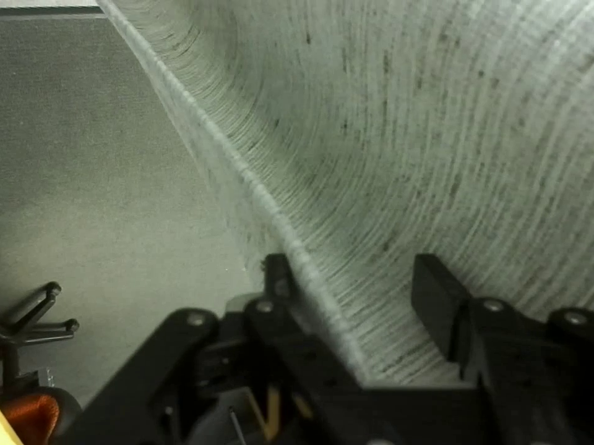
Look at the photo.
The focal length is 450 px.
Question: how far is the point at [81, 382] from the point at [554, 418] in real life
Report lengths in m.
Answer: 3.154 m.

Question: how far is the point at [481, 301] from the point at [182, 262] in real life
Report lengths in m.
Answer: 2.340 m.

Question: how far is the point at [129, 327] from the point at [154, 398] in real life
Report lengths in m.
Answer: 2.709 m.

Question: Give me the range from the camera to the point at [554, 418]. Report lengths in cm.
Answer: 7.9 cm.

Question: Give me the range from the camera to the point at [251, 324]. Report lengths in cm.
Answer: 11.7 cm.

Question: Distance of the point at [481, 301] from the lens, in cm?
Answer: 13.2 cm.

